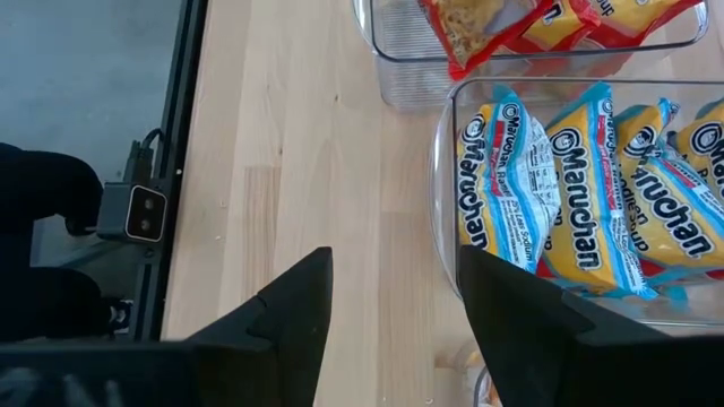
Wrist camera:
### Please give the horizontal and the vertical move that line up the jaws with the red Maruchan packet at (464, 37). Measure in centimeters.
Right by 5.9 centimetres, up by 7.4 centimetres.

### If the hand keeps moving straight where it points, how far until the fingertips are level with the red Maruchan packet at (464, 37) (centimeters)?
17.4 centimetres.

